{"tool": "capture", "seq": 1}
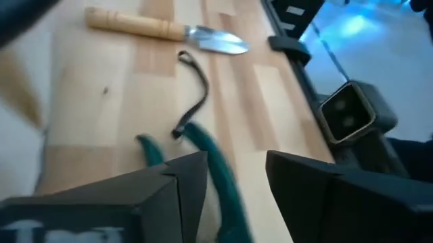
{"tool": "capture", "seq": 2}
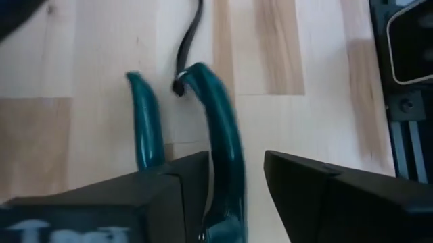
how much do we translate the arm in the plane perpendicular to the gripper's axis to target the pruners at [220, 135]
left 0.9 cm, up 1.2 cm
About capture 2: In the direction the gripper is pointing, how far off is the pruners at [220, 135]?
0.5 cm
